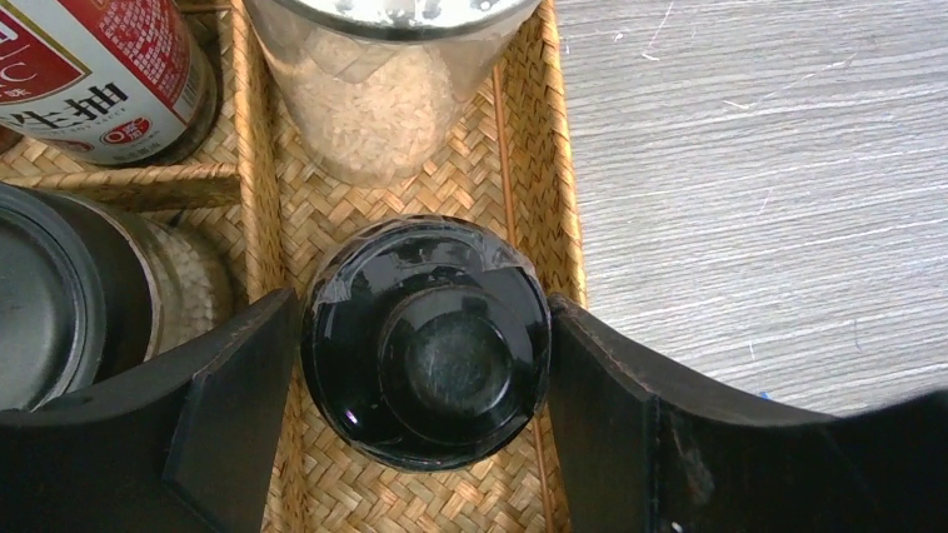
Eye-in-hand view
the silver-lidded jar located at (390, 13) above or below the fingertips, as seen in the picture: Above.
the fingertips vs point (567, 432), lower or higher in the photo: Higher.
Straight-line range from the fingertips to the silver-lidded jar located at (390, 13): 0.089m.
